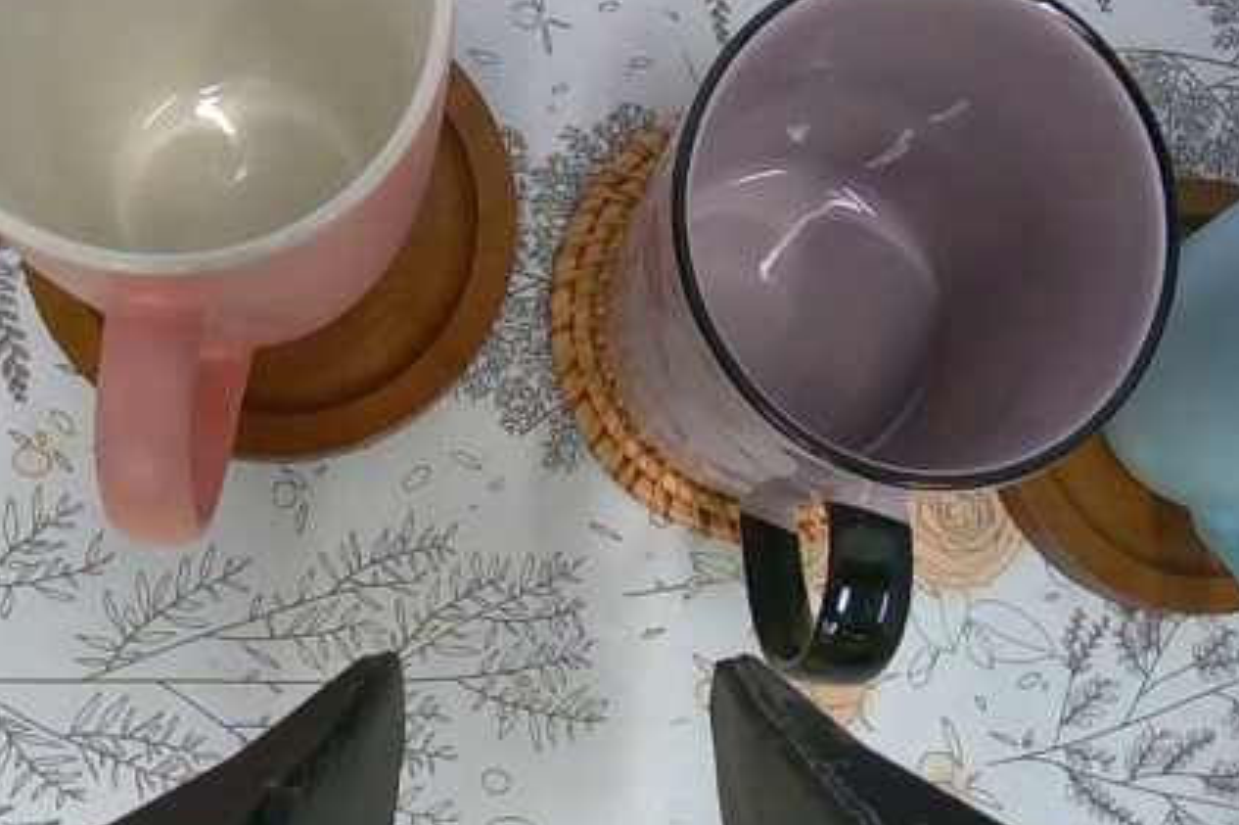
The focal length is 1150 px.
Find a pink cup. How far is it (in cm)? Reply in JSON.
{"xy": [157, 42], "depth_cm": 22.7}
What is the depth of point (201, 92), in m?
0.25
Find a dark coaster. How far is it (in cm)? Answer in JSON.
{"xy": [327, 394], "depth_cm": 25.6}
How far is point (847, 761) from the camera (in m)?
0.10
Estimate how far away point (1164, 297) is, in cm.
19.2
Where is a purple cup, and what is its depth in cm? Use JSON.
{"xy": [899, 256], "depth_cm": 27.0}
